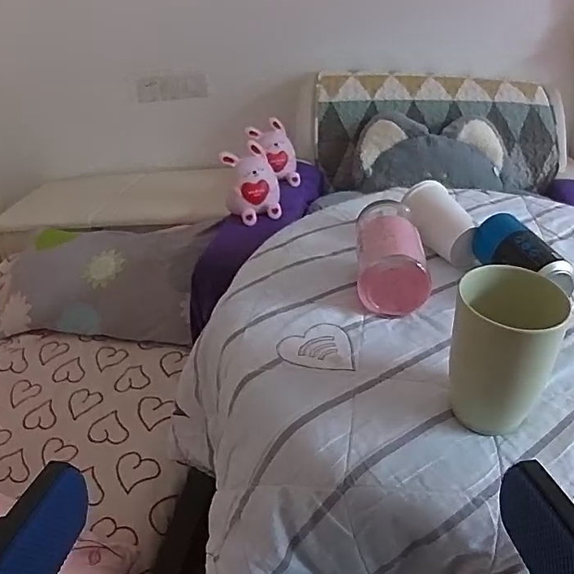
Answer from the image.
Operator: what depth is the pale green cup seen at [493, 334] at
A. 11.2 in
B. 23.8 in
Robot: A.
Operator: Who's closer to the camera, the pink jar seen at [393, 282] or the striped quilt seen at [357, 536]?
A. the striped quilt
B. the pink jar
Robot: A.
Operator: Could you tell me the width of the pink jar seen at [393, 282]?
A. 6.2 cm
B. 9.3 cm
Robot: A.
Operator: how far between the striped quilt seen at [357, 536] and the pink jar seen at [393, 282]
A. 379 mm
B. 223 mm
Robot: B.
